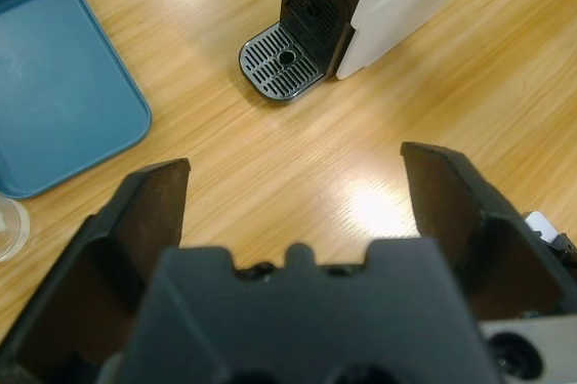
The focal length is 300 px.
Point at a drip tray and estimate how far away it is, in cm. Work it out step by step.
Position in the image: (276, 62)
Edges: (254, 38), (300, 94)
Size in the image = √((300 − 254)² + (94 − 38)²) = 72 px
Real size ≈ 8.5 cm
Distance = focal length × real size / size in the image = 300 × 8.5 / 72 = 35.4 cm
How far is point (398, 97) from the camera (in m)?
0.38
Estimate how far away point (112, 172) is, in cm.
32.2
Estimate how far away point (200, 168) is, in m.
0.34
